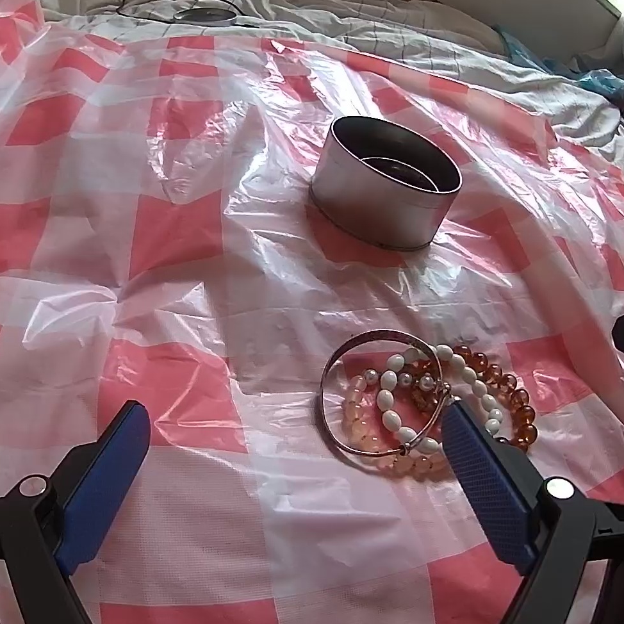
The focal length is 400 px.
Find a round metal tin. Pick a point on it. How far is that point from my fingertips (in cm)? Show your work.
Where the fingertips would meet: at (291, 401), depth ≈ 13.1 cm
Round metal tin: at (382, 195), depth ≈ 22.4 cm
Ahead = object depth − fingertip depth = 22.4 − 13.1 = 9.3 cm
Right of the fingertips ≈ 5.3 cm
Down from the fingertips ≈ -9.5 cm
Straight-line distance = √(ahead² + right² + down²) = √(9.3² + 5.3² + (-9.5)²) = 14.3 cm
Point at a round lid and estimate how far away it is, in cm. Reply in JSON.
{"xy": [203, 16], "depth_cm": 49.8}
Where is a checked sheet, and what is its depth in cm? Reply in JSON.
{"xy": [40, 279], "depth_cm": 17.5}
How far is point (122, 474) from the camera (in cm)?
9.2
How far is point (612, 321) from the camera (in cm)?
27.0
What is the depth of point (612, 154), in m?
0.639
